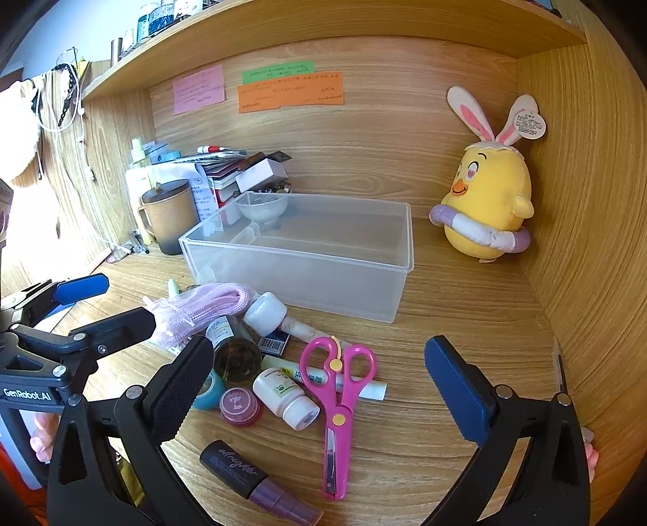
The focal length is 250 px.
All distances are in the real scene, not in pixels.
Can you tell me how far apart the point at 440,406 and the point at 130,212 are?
2.150ft

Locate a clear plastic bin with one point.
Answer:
(307, 279)

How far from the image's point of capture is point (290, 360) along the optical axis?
0.22m

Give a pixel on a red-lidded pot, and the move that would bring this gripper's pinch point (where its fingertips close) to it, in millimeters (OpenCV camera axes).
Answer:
(238, 406), offset (-63, 69, 36)

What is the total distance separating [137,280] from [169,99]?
42.2cm

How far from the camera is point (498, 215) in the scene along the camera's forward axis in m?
0.25

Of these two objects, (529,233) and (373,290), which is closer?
(373,290)

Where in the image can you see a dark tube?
[258,482]

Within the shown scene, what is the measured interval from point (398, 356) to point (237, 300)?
0.17 m

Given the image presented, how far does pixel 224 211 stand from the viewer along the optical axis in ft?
1.10

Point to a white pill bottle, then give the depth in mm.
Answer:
[284,399], 160 mm

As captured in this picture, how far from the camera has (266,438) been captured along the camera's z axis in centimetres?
15.5

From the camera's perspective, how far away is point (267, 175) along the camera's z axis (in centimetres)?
39.9

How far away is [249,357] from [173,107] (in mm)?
573

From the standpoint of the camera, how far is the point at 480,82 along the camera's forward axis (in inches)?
10.39

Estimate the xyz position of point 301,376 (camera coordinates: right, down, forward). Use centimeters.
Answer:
(-1.4, 8.4, 18.2)

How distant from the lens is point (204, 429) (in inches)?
6.18

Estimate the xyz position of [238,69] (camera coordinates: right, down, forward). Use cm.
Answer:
(-15.5, -38.6, 35.2)

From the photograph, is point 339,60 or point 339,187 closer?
point 339,60

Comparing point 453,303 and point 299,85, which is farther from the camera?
point 299,85

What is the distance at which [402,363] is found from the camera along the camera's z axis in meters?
0.21
